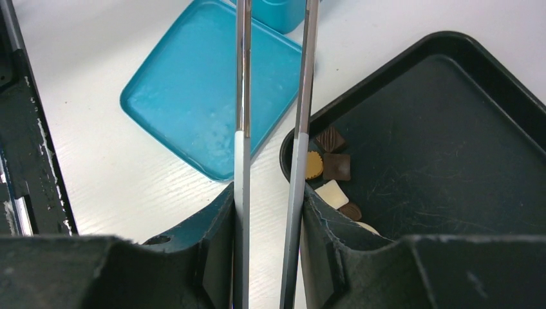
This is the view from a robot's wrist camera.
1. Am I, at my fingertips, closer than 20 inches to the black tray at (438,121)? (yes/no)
Yes.
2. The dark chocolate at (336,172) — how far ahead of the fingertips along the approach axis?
3.3 inches.
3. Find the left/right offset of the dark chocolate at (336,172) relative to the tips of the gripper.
Right: 2.6 inches.
